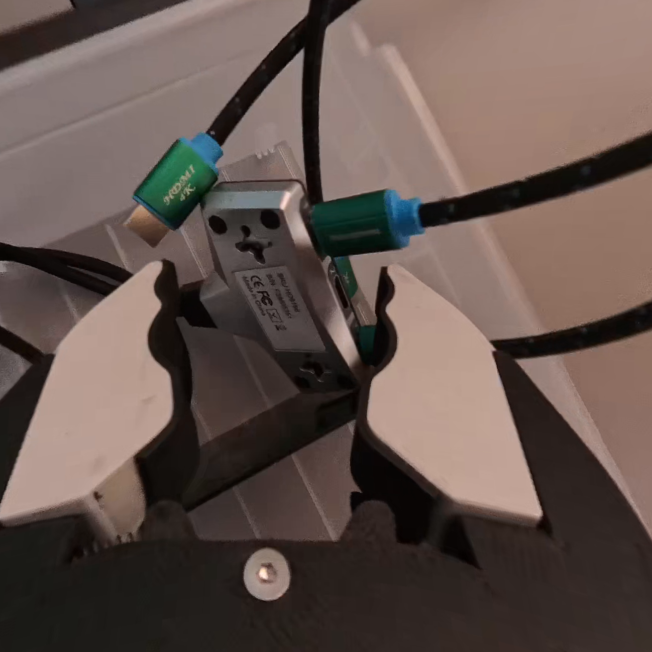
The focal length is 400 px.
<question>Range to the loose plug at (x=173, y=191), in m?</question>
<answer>0.127 m</answer>
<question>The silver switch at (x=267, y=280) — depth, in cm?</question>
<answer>14.3 cm</answer>
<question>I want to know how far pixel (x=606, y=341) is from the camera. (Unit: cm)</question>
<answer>12.2 cm</answer>
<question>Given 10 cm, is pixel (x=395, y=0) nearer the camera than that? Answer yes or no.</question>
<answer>no</answer>
